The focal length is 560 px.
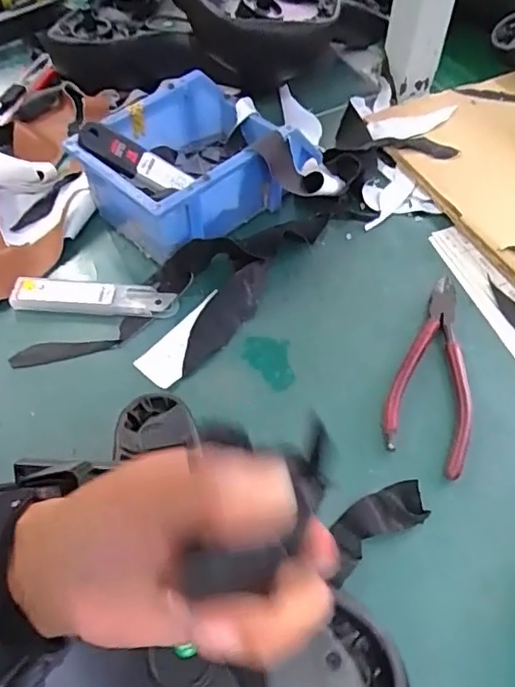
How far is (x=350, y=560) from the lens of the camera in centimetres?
32.7

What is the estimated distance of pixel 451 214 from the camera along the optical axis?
0.49m

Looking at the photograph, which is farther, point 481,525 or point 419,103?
point 419,103

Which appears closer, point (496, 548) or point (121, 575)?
point (121, 575)

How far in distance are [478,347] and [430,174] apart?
0.18 meters

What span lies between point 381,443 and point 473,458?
5.9 centimetres

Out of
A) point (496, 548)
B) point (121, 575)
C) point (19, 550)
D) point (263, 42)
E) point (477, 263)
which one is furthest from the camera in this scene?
point (263, 42)

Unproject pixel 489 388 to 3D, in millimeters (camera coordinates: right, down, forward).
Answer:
(163, 32, 396)

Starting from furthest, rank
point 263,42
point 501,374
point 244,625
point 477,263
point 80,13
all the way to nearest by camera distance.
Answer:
1. point 80,13
2. point 263,42
3. point 477,263
4. point 501,374
5. point 244,625

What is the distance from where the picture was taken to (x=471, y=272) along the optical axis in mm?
454

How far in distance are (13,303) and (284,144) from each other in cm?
24.4

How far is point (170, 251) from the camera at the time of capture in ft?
1.43

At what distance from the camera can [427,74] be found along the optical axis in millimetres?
560

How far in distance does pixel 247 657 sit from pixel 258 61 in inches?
20.65

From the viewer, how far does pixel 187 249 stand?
0.43 metres

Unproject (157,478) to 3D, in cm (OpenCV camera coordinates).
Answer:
(-3.3, 4.5, 18.5)

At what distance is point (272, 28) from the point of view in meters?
0.49

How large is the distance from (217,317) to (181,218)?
7.8 centimetres

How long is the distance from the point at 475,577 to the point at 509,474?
0.233ft

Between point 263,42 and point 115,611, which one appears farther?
point 263,42

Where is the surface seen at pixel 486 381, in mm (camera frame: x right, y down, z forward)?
(162, 27, 399)

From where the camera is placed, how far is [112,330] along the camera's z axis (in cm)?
43.3

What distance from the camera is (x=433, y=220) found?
1.610 feet
